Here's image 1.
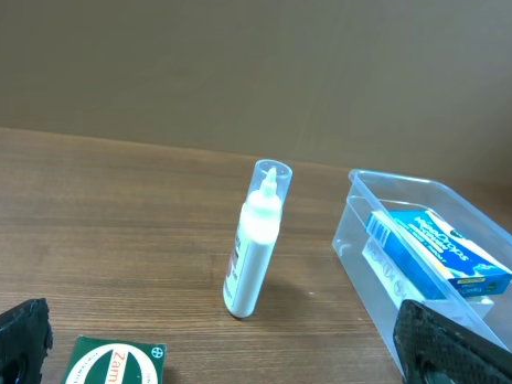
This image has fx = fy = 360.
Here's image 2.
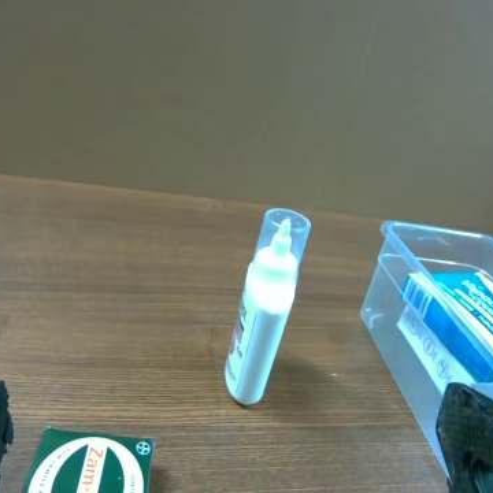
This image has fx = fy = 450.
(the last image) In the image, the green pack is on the left.
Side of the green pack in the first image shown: left.
